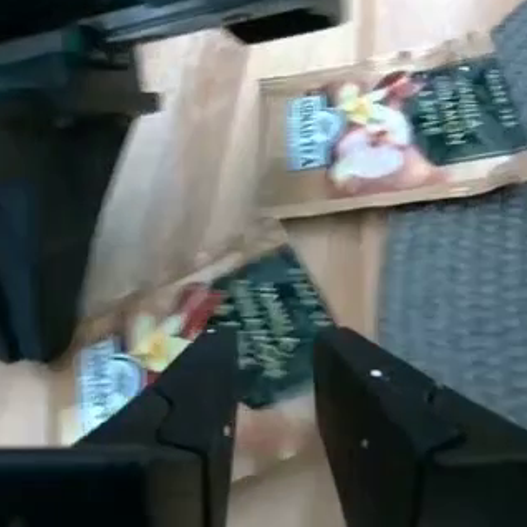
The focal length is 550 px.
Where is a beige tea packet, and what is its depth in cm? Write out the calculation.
Position in the image: (391, 130)
Endpoints: (264, 160), (514, 106)
Apparent span = sqrt((514 - 264)^2 + (160 - 106)^2) = 256 px
Real span ≈ 7.4 cm
Distance from the camera = focal length * real span / apparent span = 550 * 7.4 / 256 = 15.9 cm
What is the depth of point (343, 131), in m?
0.170
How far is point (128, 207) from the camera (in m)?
0.178
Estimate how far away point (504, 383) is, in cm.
11.5
